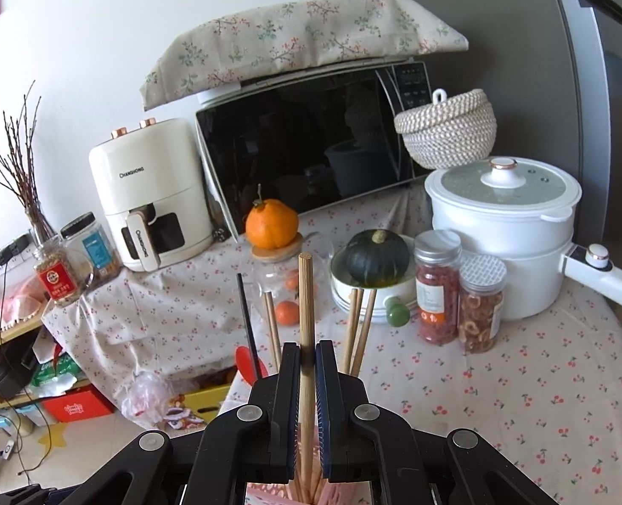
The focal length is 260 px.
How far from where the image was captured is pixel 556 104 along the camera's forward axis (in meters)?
0.41

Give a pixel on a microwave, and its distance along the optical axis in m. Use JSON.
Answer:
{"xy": [307, 150], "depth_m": 0.551}

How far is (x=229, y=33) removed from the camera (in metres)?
0.41

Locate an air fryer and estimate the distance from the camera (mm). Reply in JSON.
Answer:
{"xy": [154, 196], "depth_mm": 551}

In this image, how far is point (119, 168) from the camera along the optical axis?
1.676 feet

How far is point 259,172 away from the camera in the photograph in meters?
0.54

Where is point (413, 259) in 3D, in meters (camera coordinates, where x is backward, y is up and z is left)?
(-0.459, -0.010, -0.154)

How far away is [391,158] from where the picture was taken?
60.3 cm

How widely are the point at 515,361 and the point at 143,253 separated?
0.62 metres

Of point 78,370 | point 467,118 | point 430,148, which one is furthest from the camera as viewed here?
point 78,370

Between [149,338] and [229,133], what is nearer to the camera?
[229,133]

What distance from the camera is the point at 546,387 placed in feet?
0.90

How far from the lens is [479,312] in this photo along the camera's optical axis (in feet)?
1.07

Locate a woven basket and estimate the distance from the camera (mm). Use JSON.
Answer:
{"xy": [447, 128], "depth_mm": 399}

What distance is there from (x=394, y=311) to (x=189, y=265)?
0.43 meters

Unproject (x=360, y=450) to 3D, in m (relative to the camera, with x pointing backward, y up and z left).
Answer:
(-0.067, -0.050, -0.013)

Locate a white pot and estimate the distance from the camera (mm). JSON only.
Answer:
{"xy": [506, 230], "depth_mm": 312}

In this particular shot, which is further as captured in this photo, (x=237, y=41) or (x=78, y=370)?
(x=78, y=370)

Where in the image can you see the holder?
(332,502)

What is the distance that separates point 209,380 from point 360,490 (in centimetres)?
53.0

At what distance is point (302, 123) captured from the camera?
525 millimetres

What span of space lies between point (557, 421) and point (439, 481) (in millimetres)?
325

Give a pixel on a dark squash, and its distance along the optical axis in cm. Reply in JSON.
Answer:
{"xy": [377, 258], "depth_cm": 44.5}
